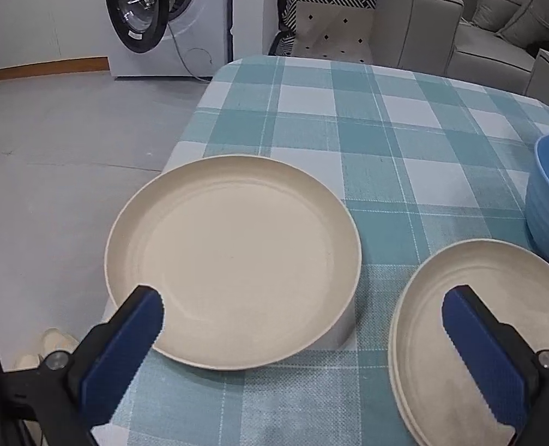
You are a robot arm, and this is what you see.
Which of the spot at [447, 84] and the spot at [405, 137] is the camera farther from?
the spot at [447, 84]

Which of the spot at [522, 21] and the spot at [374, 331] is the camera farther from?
the spot at [522, 21]

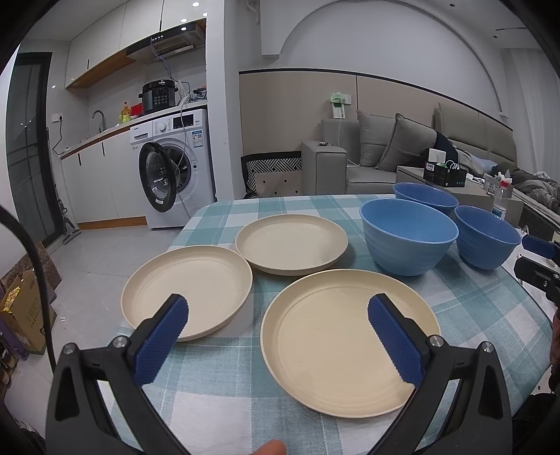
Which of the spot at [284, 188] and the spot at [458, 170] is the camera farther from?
the spot at [284, 188]

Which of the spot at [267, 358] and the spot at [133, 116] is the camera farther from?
the spot at [133, 116]

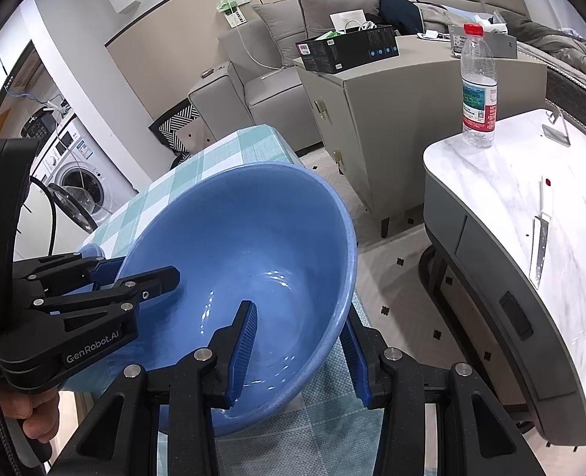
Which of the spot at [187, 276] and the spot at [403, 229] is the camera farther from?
the spot at [403, 229]

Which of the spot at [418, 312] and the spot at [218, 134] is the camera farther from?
the spot at [218, 134]

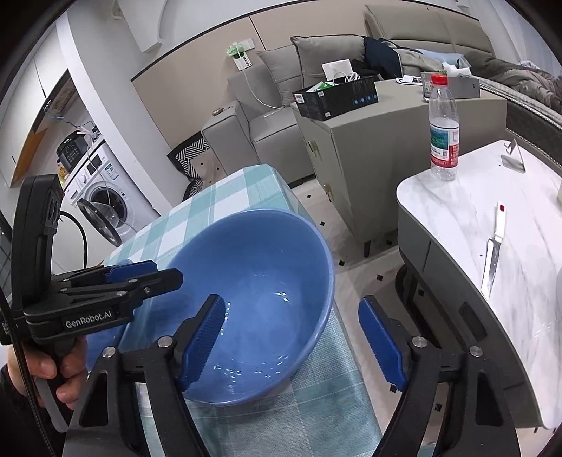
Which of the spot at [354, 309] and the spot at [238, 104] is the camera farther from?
the spot at [238, 104]

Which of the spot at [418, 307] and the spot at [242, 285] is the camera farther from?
the spot at [418, 307]

